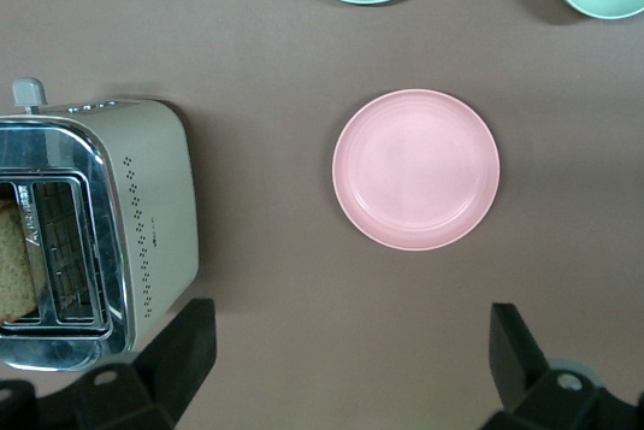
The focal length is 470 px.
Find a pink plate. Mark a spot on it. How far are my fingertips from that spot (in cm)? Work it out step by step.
Where the fingertips would meet: pixel (353, 328), depth ~ 16.4 cm
Pink plate: pixel (417, 168), depth ~ 57.7 cm
Ahead = object depth - fingertip depth = 57.7 - 16.4 = 41.3 cm
Right of the fingertips ~ 5.2 cm
Down from the fingertips ~ -4.3 cm
Total distance = sqrt(ahead**2 + right**2 + down**2) = sqrt(41.3**2 + 5.2**2 + (-4.3)**2) = 41.8 cm
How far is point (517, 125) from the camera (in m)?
0.57
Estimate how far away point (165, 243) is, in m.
0.50
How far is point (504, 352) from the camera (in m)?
0.13
